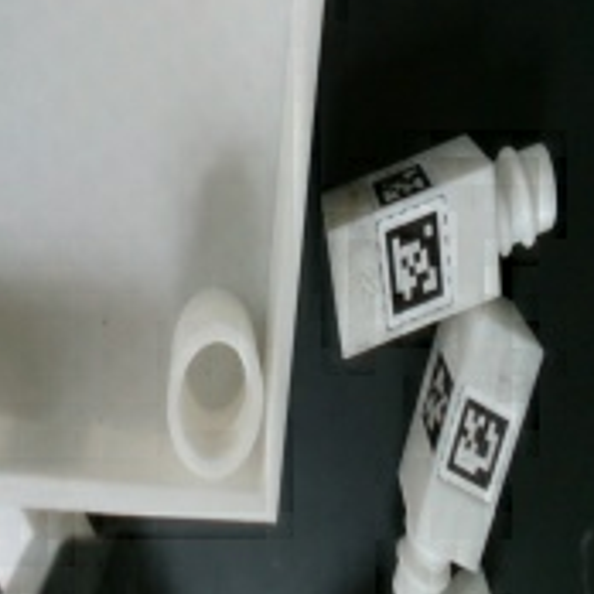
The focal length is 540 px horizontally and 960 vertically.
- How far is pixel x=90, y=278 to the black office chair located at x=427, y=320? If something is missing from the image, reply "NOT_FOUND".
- NOT_FOUND
- Point to the large flat white panel, then give the depth in cm. If something is missing from the image, reply "NOT_FOUND".
- x=110, y=151, 20.0 cm
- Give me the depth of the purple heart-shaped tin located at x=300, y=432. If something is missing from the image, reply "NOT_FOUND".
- NOT_FOUND
- What distance separates pixel x=35, y=285 from pixel x=343, y=141?
- 12.1 cm.
- Does this frame include the round socket? Answer yes or no.
- Yes.
